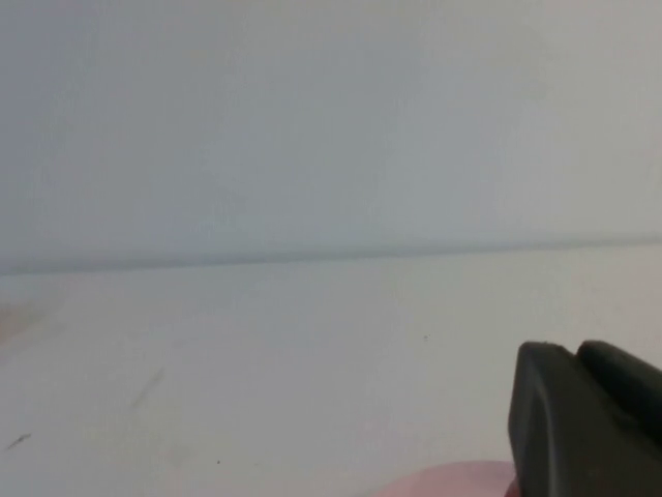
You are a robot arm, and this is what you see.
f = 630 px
* **less depth (the spot at pixel [110, 60] vs the spot at pixel [27, 478]):** the spot at pixel [27, 478]
* **closer to camera (the spot at pixel [202, 189] vs the spot at pixel [621, 433]):** the spot at pixel [621, 433]
* **camera range to the spot at pixel [90, 116]:** 0.734m
* **viewer distance to the spot at pixel [265, 254]:** 0.804m
